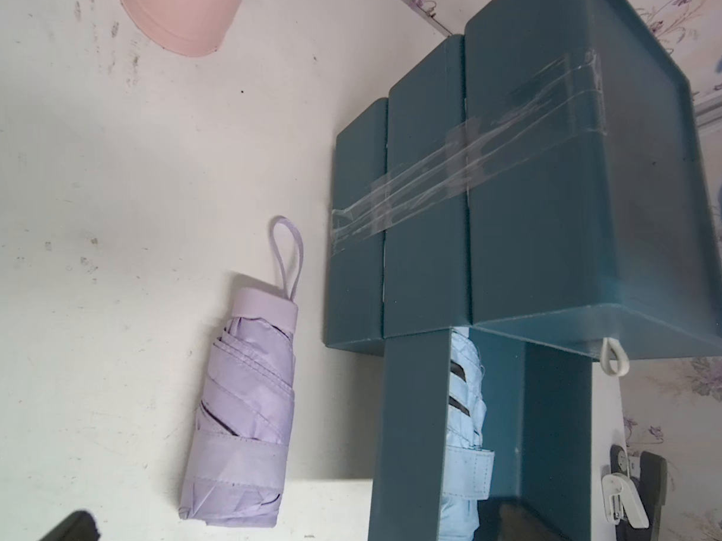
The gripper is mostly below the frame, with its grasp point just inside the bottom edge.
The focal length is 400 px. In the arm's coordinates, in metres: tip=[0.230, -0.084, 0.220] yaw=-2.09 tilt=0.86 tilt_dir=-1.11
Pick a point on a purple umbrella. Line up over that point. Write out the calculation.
Purple umbrella: at (241, 404)
Where the gripper would land: (133, 445)
Gap right in the image ≈ 0.063 m
Gap up in the image ≈ 0.025 m
Image right, in the arm's axes = (cos(yaw), sin(yaw)) = (cos(-2.09), sin(-2.09)) = (-0.496, -0.868)
Image up, in the arm's axes = (-sin(yaw), cos(yaw)) = (0.868, -0.496)
Move = gap right * image right + gap up * image up = 0.063 * (-0.496, -0.868) + 0.025 * (0.868, -0.496) = (-0.010, -0.067) m
Target = tip + move = (0.230, -0.084) + (-0.010, -0.067) = (0.220, -0.151) m
Distance to move = sqrt((-0.010)^2 + (-0.067)^2) = 0.068 m
Lined up already (within 0.02 m)? 0.068 >= 0.02, so no
